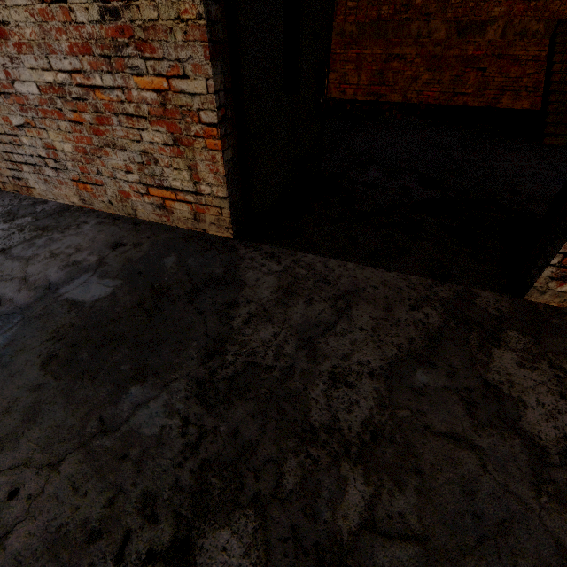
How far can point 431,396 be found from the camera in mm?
1518

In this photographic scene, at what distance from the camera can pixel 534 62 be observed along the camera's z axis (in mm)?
7387

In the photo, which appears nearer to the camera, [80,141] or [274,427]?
[274,427]

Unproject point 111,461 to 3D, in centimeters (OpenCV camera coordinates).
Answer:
(-78, 80, 128)

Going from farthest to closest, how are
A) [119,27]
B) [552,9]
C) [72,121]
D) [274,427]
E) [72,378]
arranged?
1. [552,9]
2. [72,121]
3. [119,27]
4. [72,378]
5. [274,427]

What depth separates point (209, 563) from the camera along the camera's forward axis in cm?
103

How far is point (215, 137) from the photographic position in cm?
217

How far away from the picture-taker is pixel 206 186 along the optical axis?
2467mm

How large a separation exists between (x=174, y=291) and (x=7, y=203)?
2.84 metres

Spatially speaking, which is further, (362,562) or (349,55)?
(349,55)

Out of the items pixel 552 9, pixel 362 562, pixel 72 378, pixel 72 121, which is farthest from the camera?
pixel 552 9

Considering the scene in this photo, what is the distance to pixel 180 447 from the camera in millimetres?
1323

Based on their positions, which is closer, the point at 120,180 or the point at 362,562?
the point at 362,562

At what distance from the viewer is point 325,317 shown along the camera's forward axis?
195cm

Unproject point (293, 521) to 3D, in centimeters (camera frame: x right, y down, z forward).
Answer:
(4, 94, 112)

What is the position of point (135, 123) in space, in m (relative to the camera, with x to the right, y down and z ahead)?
(-1.22, -1.32, 2.34)

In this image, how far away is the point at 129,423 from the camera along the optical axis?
141 centimetres

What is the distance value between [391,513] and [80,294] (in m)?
2.34

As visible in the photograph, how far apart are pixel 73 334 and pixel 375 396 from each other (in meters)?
1.89

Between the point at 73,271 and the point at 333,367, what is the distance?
7.26 ft

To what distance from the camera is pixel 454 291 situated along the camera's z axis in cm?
215

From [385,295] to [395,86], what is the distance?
9353 mm

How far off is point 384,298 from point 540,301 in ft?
3.70
